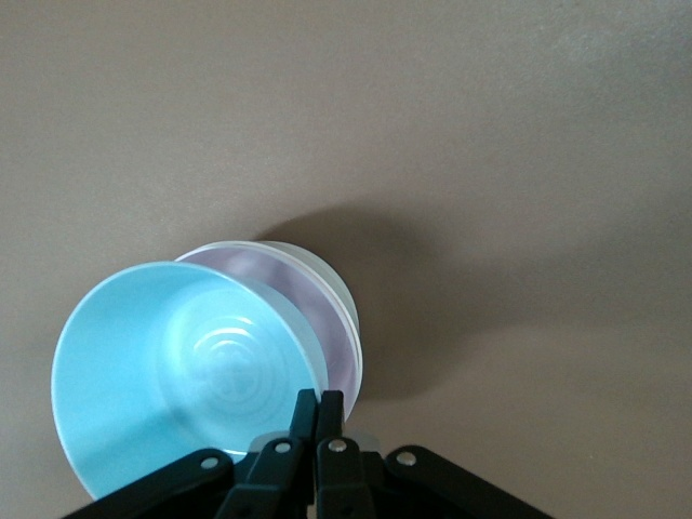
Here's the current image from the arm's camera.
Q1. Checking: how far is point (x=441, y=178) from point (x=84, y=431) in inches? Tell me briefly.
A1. Best guess: 7.6 inches.

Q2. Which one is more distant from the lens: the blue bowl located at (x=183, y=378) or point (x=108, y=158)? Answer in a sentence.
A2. The farther one is point (x=108, y=158).

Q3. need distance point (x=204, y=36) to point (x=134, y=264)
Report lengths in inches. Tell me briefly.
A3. Best guess: 5.5 inches.

